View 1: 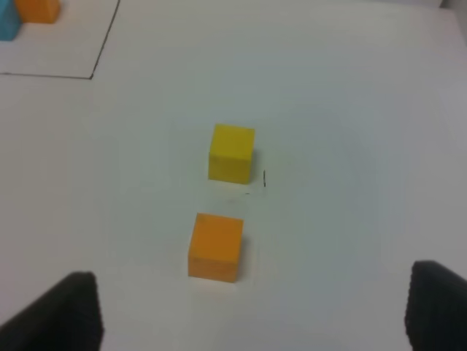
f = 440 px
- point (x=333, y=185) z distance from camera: 461 mm
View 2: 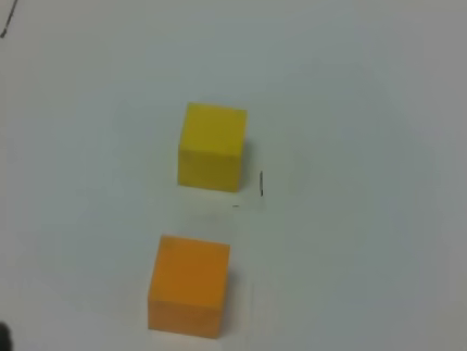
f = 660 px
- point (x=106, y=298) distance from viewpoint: 397 mm
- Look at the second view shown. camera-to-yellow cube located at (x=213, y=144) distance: 424 mm
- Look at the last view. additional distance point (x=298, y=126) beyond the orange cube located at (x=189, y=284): 135 mm
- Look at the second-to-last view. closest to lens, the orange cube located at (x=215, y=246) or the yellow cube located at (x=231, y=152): the orange cube
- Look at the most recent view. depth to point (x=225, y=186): 448 mm
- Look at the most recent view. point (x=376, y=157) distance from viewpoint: 485 mm
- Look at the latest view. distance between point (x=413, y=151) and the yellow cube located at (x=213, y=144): 160 mm
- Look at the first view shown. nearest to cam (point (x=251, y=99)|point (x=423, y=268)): point (x=423, y=268)
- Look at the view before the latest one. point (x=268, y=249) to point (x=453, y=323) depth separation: 314 mm
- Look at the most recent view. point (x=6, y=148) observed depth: 461 mm
